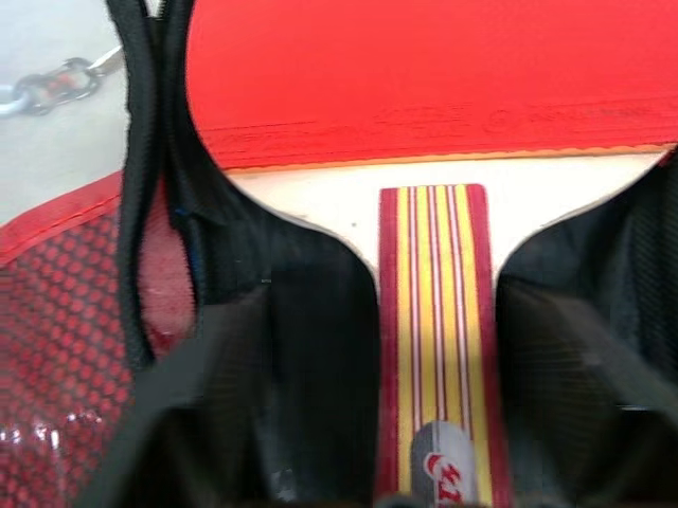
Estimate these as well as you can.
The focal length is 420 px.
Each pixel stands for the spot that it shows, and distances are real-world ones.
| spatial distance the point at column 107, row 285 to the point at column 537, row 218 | 11 cm |
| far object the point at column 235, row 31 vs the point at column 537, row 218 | the point at column 235, row 31 |
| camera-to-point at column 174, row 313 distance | 11 cm |
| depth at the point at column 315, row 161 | 11 cm |
